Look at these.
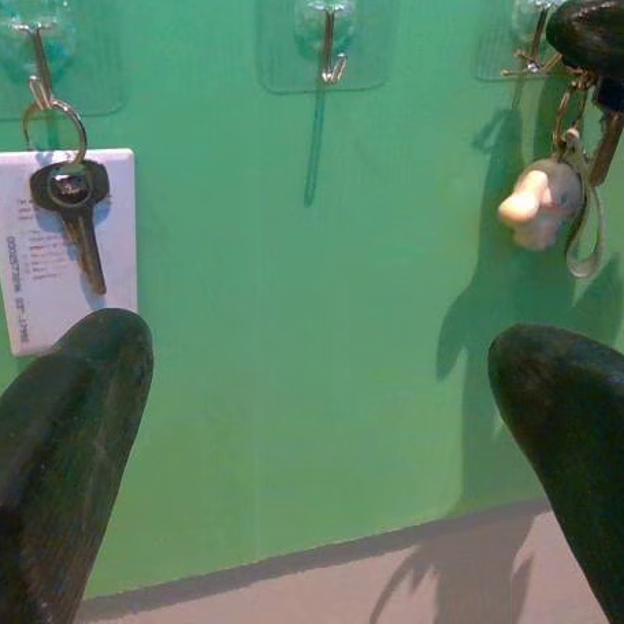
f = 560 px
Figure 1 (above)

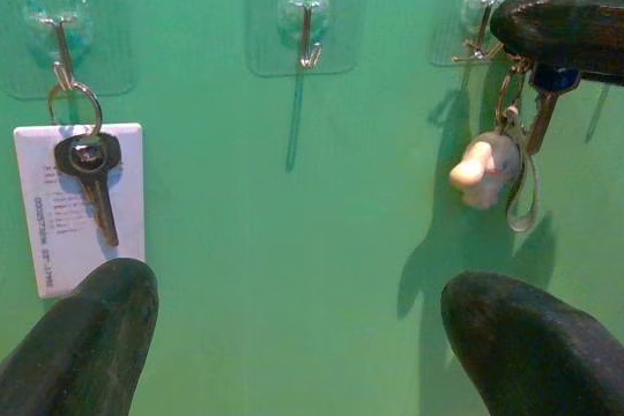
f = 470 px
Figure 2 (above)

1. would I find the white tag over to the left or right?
left
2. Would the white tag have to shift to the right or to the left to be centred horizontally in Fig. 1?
right
